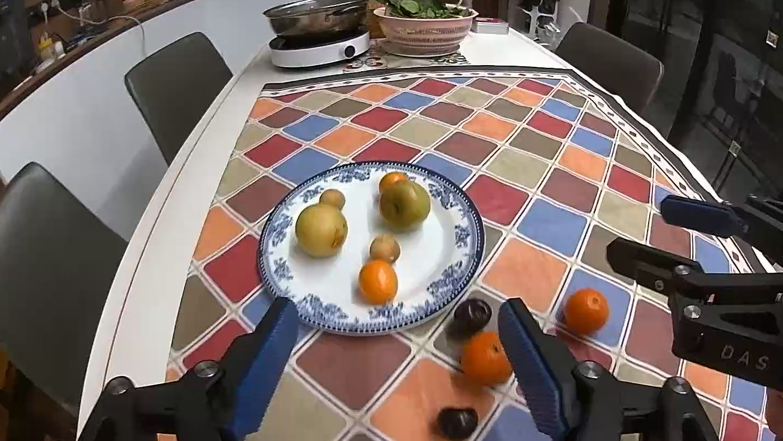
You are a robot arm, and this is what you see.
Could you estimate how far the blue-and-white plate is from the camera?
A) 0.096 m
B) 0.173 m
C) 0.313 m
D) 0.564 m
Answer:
C
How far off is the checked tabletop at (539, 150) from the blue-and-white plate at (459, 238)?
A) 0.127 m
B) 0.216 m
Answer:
B
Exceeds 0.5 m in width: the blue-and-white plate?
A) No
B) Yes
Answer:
A
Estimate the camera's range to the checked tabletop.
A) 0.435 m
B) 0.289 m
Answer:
A
